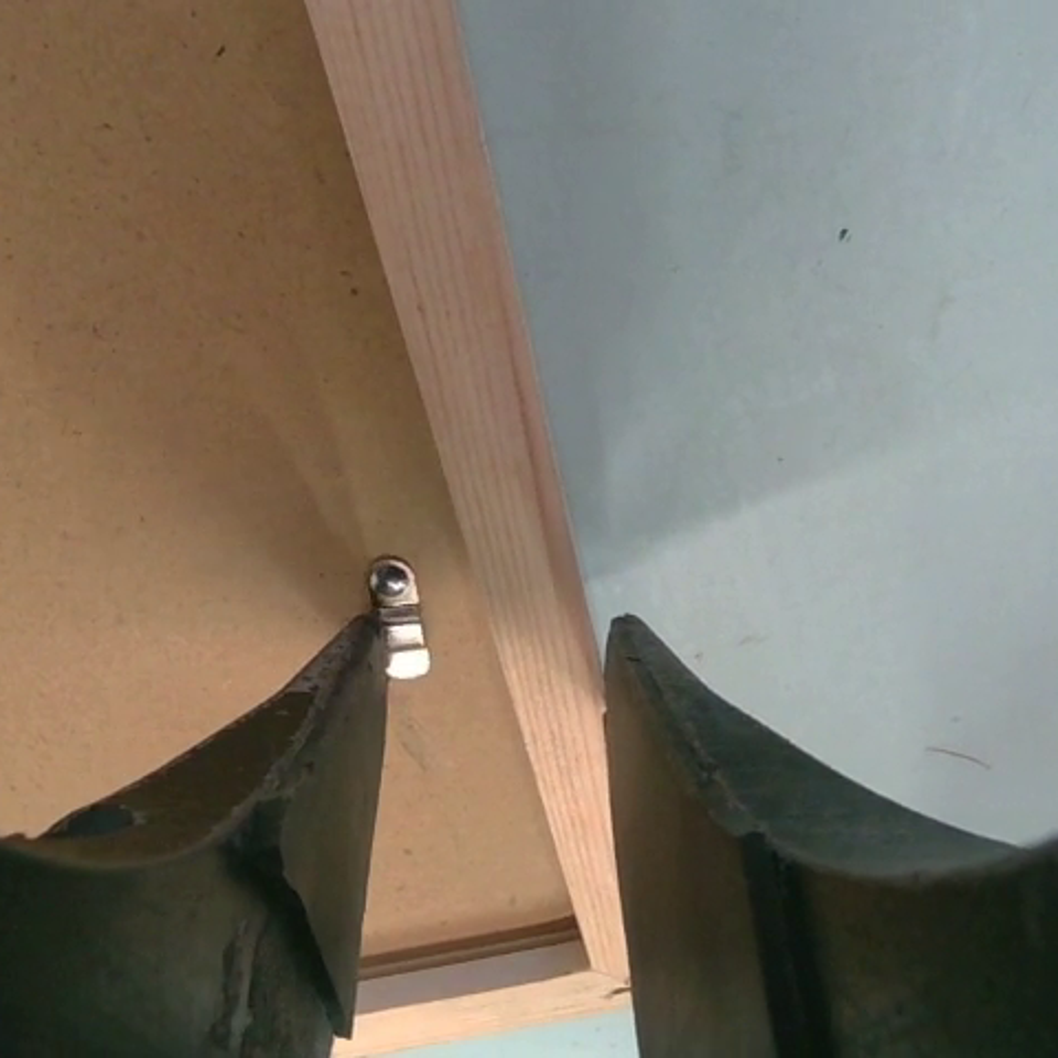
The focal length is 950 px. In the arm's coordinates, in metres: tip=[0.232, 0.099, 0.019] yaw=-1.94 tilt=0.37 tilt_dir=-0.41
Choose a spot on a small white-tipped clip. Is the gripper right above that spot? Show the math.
Small white-tipped clip: at (389, 578)
Where the gripper would land: (493, 637)
Error right in the image ≈ -0.017 m
Error up in the image ≈ 0.007 m
Image right, in the arm's axes = (cos(yaw), sin(yaw)) = (cos(-1.94), sin(-1.94)) = (-0.361, -0.933)
Image up, in the arm's axes = (-sin(yaw), cos(yaw)) = (0.933, -0.361)
Move = error right × image right + error up × image up = -0.017 × (-0.361, -0.933) + 0.007 × (0.933, -0.361) = (0.013, 0.013) m
New position = tip + move = (0.232, 0.099) + (0.013, 0.013) = (0.245, 0.112) m
Length of the move = √(0.013² + 0.013²) = 0.018 m
Lined up (within 0.02 m)? 0.018 < 0.02, so yes
